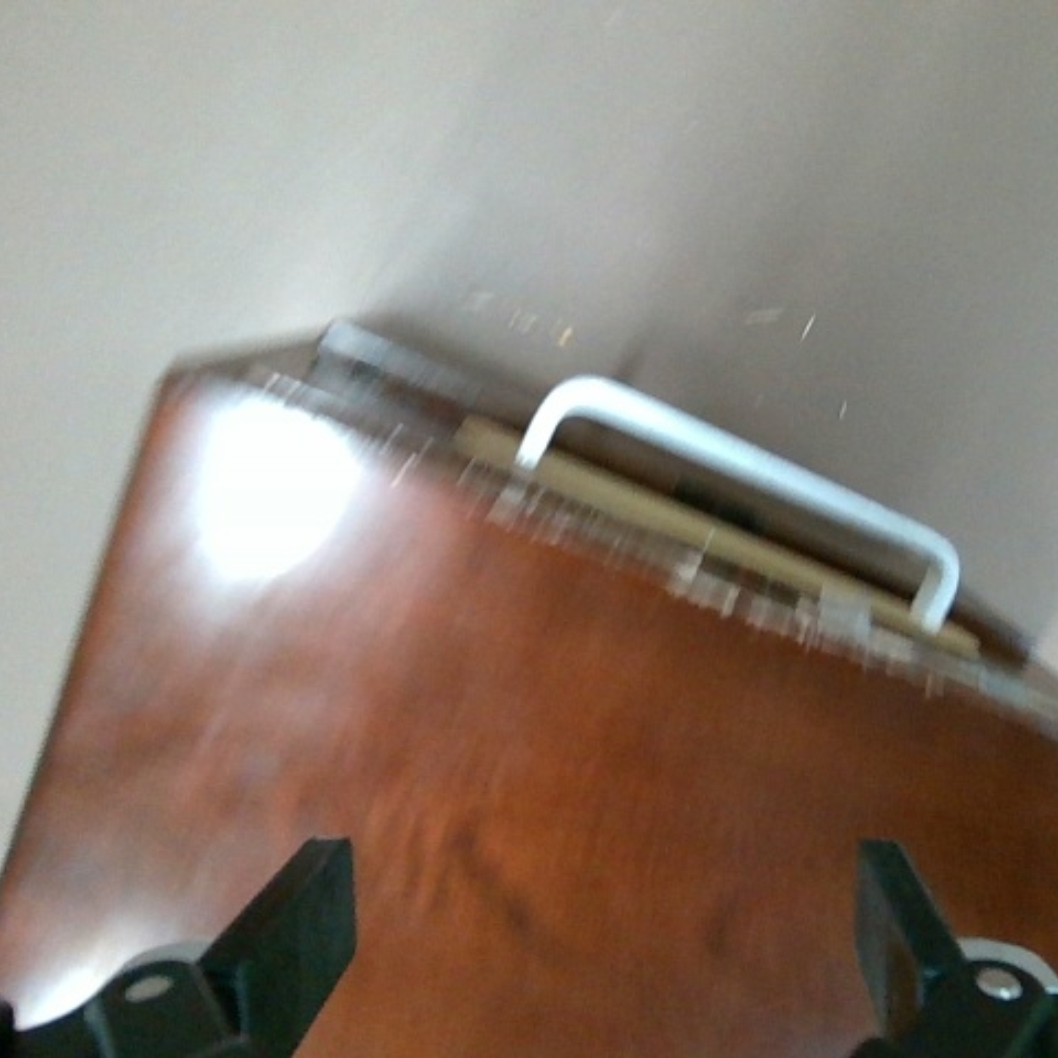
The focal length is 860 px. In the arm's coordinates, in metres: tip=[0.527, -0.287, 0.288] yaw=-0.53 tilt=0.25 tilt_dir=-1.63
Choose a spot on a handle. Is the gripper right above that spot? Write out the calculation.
Handle: at (596, 397)
Spot straight below the gripper: (587, 661)
Gap right in the image ~ 0.009 m
Gap up in the image ~ 0.068 m
Image right, in the arm's axes = (cos(yaw), sin(yaw)) = (cos(-0.53), sin(-0.53)) = (0.863, -0.506)
Image up, in the arm's axes = (-sin(yaw), cos(yaw)) = (0.506, 0.863)
Move = gap right * image right + gap up * image up = 0.009 * (0.863, -0.506) + 0.068 * (0.506, 0.863) = (0.042, 0.054) m
Target = tip + move = (0.527, -0.287) + (0.042, 0.054) = (0.569, -0.233) m
Distance to move = sqrt(0.042**2 + 0.054**2) = 0.068 m
Lined up (within 0.02 m)? 0.068 >= 0.02, so no
